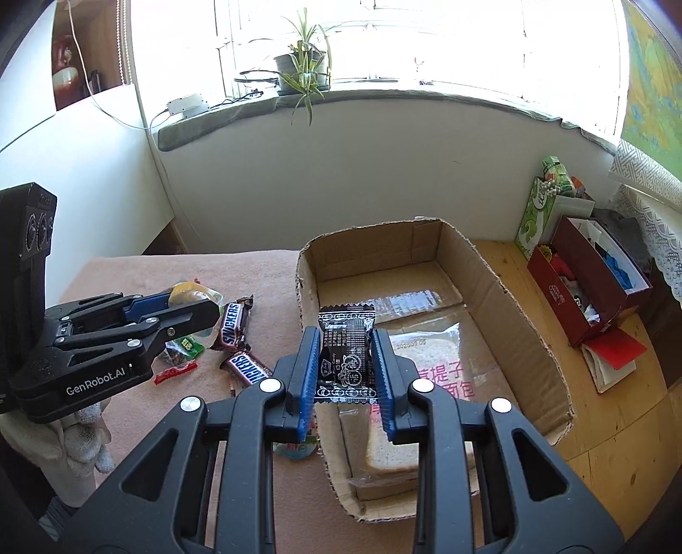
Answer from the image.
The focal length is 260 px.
- estimated depth of point 419,405: 2.9 in
- point 407,489 depth (from camera): 5.4 in
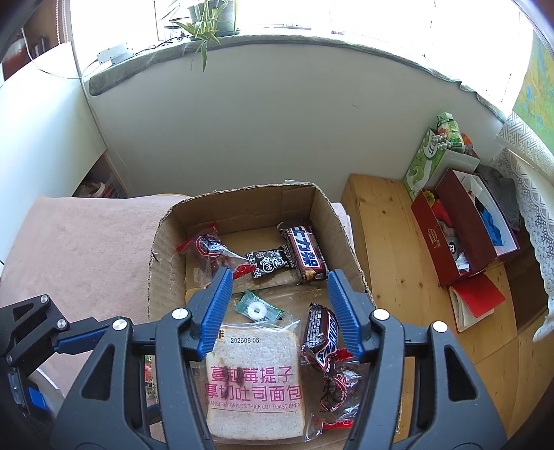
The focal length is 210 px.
- estimated depth of point 196,52: 15.6 in
- point 419,109 depth (from camera): 18.6 in
